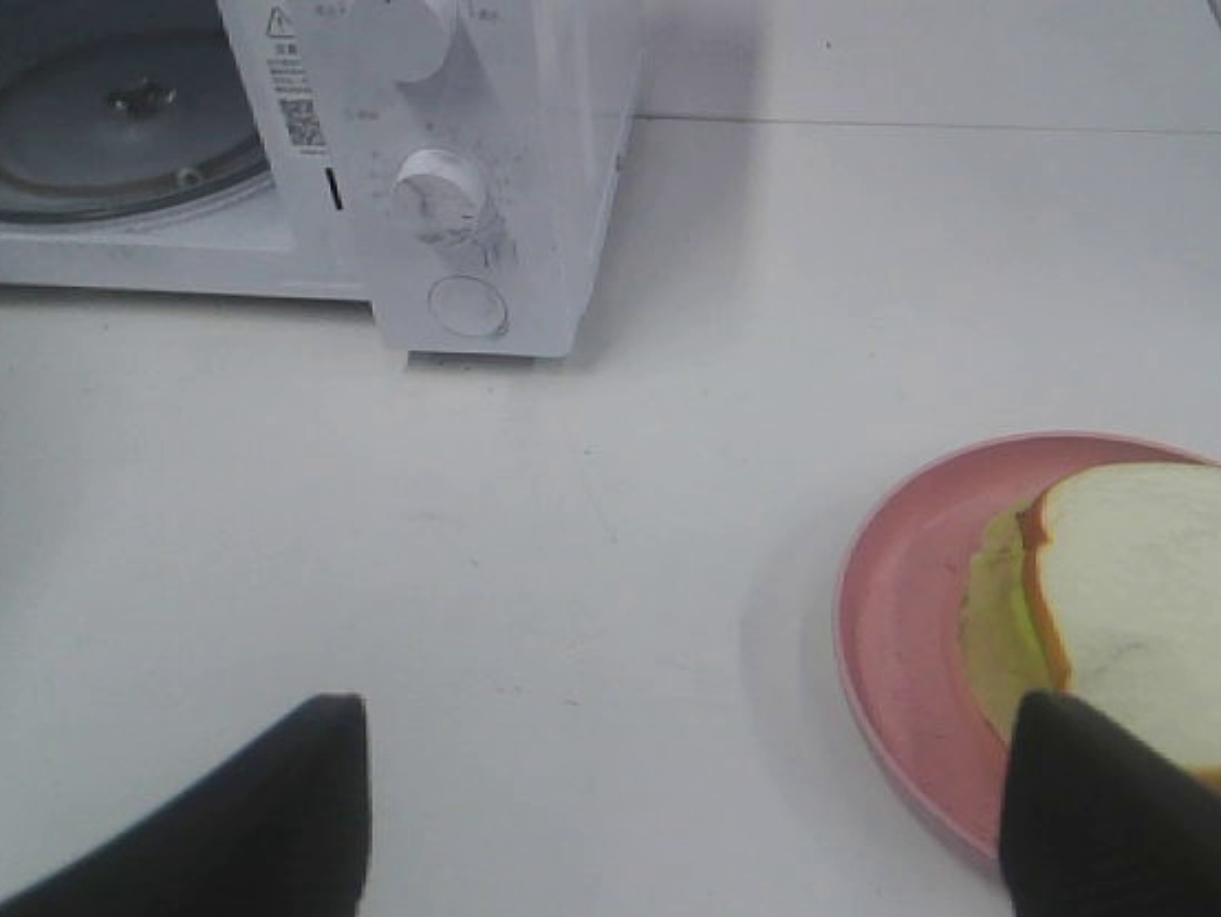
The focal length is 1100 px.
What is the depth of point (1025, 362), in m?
0.55
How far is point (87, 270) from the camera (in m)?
0.55
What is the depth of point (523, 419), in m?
0.53
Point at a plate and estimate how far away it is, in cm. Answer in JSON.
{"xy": [937, 748], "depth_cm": 40.1}
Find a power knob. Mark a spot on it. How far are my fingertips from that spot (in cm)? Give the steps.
Where the fingertips would meet: pixel (691, 773), depth ≈ 12.0 cm
Power knob: pixel (437, 192), depth ≈ 44.2 cm
Forward = object depth − fingertip depth = 44.2 − 12.0 = 32.2 cm
Right of the fingertips ≈ -10.1 cm
Down from the fingertips ≈ -14.9 cm
Distance = √(forward² + right² + down²) = √(32.2² + (-10.1)² + (-14.9)²) = 36.9 cm
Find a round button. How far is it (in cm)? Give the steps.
Position in the image: (466, 307)
Edge pixels: (430, 306), (505, 306)
Size in the image = 505 − 430 = 75 px
True size ≈ 3.5 cm
Depth = focal length × true size / size in the image = 1100 × 3.5 / 75 = 51.3 cm
